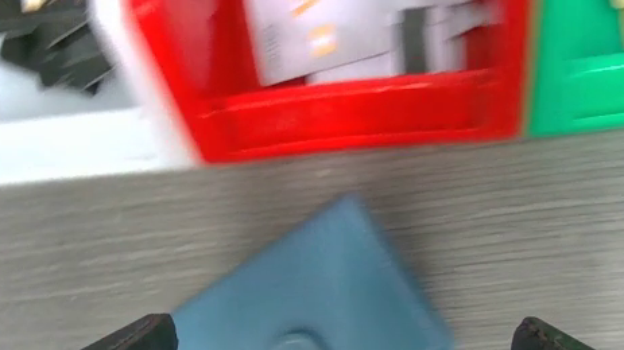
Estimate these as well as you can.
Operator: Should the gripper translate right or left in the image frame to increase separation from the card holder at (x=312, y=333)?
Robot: right
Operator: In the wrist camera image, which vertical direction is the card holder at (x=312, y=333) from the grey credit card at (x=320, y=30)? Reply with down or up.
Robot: down
